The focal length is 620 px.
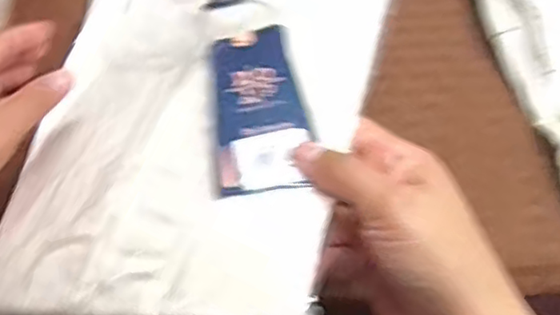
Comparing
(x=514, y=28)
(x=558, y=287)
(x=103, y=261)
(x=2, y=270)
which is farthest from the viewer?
(x=514, y=28)

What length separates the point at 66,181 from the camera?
13.72 inches

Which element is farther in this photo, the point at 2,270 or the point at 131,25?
the point at 131,25

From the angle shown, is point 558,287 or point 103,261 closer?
point 103,261

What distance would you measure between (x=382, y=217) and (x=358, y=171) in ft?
0.078

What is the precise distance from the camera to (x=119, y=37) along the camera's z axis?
421 millimetres

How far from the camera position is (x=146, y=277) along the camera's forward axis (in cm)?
28.0

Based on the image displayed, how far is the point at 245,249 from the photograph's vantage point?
272mm

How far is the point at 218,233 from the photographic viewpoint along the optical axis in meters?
0.280

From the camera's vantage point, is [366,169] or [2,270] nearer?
[366,169]

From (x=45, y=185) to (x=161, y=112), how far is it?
0.082 meters

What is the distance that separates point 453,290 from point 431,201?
0.037 meters

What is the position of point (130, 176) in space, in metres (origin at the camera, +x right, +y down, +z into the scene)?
(-0.078, 0.010, 0.319)

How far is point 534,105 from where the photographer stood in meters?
0.437

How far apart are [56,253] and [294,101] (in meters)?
0.144

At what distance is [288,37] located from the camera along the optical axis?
1.164ft

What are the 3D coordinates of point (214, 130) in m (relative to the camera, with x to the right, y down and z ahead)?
(-0.033, -0.014, 0.315)

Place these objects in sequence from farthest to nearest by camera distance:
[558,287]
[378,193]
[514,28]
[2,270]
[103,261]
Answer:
1. [514,28]
2. [558,287]
3. [2,270]
4. [103,261]
5. [378,193]

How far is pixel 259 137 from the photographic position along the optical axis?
1.007 ft

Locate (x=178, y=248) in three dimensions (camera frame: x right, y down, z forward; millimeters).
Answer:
(-47, 42, 284)

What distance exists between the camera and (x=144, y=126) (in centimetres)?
34.2

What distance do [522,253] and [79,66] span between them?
30.8cm

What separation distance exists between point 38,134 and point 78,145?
3.8cm
